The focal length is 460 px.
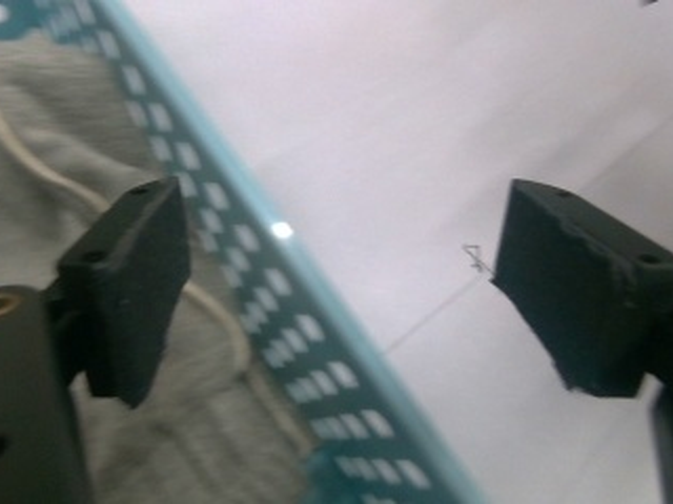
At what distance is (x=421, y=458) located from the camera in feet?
0.35

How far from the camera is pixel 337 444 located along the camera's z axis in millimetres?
146

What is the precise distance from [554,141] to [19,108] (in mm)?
263

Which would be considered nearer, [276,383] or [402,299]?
[276,383]

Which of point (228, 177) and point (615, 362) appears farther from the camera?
point (228, 177)

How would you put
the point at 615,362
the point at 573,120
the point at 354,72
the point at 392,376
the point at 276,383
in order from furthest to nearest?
1. the point at 573,120
2. the point at 354,72
3. the point at 276,383
4. the point at 392,376
5. the point at 615,362

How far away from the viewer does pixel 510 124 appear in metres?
0.27

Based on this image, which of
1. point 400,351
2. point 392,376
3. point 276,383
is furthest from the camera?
point 400,351

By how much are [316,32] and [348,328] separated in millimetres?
201

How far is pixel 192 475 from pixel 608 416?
190mm

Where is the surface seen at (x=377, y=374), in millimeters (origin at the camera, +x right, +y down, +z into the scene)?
(10, 29, 108)

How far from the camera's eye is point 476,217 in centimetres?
23.5

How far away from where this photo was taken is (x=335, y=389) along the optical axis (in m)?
0.13

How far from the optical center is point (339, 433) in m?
0.14

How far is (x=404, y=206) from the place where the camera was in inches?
8.84

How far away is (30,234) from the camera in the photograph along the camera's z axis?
5.61 inches

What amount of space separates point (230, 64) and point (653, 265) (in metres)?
0.21

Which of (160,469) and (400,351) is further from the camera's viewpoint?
(400,351)

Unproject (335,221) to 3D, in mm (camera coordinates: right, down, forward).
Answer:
(-1, -14, 210)

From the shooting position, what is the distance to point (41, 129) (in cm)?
13.7

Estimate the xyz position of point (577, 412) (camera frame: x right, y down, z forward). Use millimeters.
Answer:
(109, 73, 210)

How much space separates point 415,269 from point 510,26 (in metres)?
0.19

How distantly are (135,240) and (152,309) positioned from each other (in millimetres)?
15
